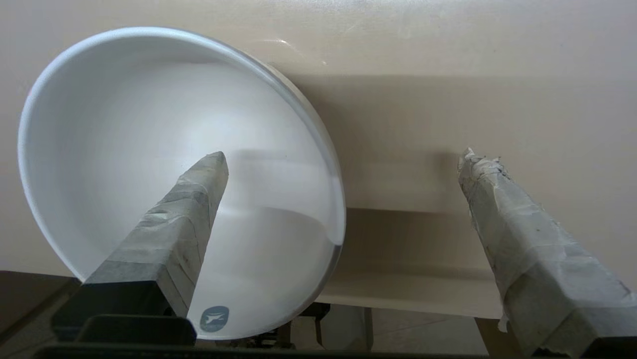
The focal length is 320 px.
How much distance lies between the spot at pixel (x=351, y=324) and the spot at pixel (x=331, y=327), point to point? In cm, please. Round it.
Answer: 8 centimeters
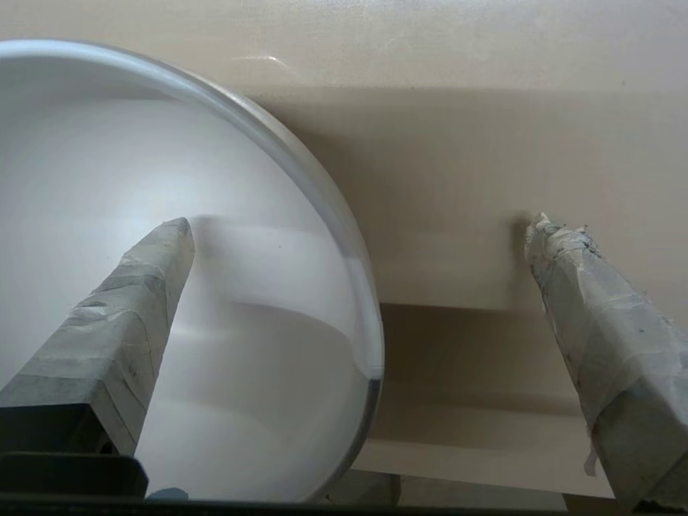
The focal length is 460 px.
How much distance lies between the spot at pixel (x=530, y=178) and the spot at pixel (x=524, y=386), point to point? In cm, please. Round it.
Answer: 12 centimeters
